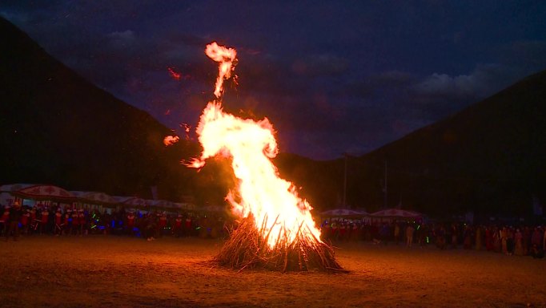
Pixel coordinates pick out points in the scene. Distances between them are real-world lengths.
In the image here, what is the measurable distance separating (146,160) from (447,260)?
64300mm

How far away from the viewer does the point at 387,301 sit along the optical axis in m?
10.2

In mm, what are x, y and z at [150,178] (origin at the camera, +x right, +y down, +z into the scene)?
(-16334, 3267, 65128)

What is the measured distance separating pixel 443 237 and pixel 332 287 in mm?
19175

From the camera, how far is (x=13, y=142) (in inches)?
3110

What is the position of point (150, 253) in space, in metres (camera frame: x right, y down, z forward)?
(-4.68, 3.82, 18.64)

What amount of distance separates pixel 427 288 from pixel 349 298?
2941mm

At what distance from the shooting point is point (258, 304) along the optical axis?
31.1 ft

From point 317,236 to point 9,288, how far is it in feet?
31.0

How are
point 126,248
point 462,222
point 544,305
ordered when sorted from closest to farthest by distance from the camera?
point 544,305 < point 126,248 < point 462,222

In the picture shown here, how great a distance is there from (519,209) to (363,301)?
178 ft

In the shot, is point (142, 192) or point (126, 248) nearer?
point (126, 248)

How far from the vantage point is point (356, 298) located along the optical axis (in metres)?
10.5

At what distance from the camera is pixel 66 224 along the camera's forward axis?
26019 mm

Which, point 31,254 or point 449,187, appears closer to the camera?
point 31,254

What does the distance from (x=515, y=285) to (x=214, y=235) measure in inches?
834

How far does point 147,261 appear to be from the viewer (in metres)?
15.8

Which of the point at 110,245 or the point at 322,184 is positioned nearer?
the point at 110,245

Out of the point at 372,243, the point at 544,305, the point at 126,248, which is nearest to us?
the point at 544,305

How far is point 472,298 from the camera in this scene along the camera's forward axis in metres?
11.0

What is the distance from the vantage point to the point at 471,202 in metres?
60.0

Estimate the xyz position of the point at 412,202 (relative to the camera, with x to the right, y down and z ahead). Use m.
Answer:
(19.44, 6.74, 67.76)

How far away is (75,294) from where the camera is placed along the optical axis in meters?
9.59
